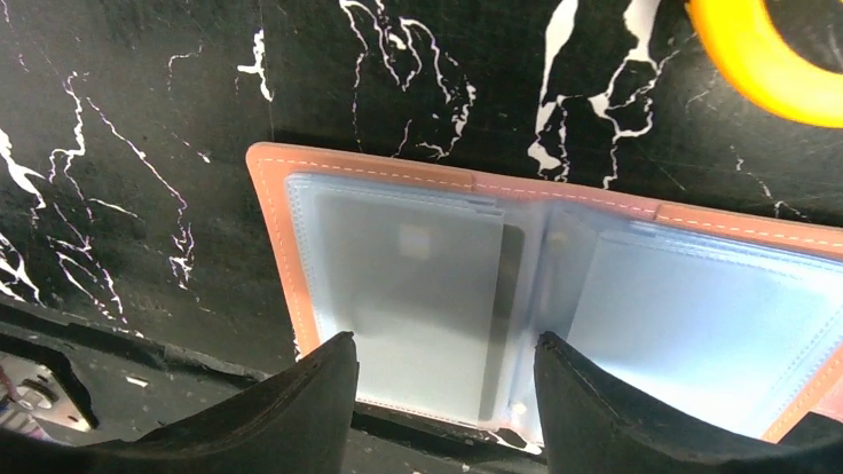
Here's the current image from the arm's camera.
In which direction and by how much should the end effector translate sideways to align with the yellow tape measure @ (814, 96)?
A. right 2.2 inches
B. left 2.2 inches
A. right 2.2 inches
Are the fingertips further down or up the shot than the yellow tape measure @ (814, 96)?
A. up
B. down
B. down
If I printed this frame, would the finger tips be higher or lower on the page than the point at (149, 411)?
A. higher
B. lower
A. higher
